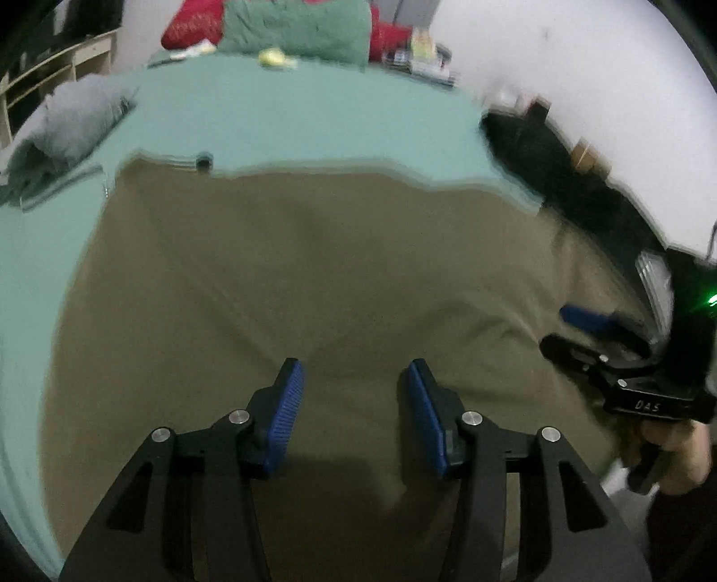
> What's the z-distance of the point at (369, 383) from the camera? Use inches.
4.7 in
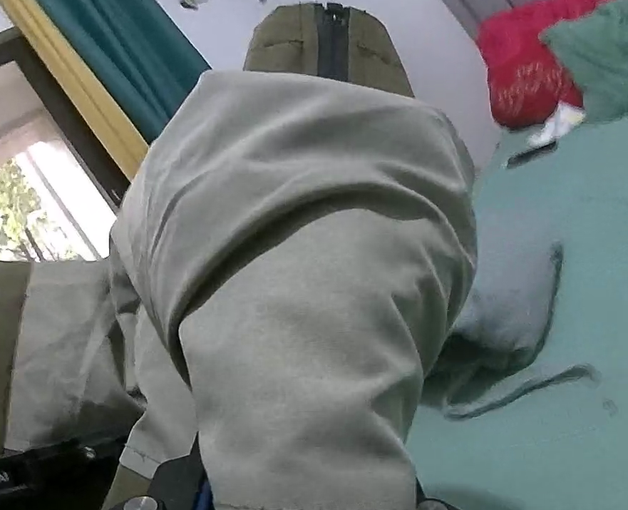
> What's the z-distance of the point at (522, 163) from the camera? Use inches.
40.6 in
